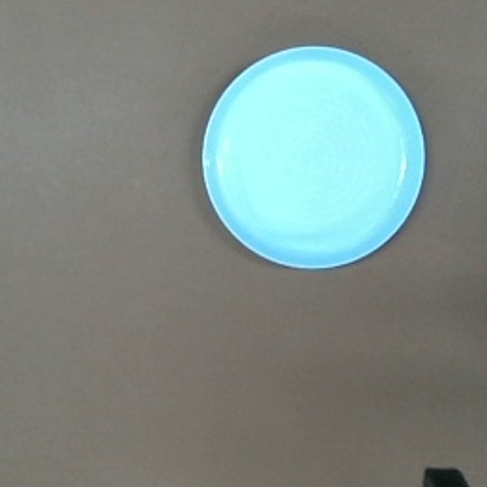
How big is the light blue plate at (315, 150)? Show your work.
Actual span ≈ 18.7 cm
Edges: (203, 157), (424, 157)
Span in pixels = 424 - 203 = 221 px
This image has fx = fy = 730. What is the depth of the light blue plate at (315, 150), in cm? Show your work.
Distance = focal length * actual span / span in pixels = 730 * 18.7 / 221 = 61.8 cm
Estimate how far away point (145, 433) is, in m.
0.643
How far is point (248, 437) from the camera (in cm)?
64.3
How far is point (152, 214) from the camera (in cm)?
63.0
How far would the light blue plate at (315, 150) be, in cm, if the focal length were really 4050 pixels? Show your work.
Distance = focal length * actual span / span in pixels = 4050 * 18.7 / 221 = 342.7 cm
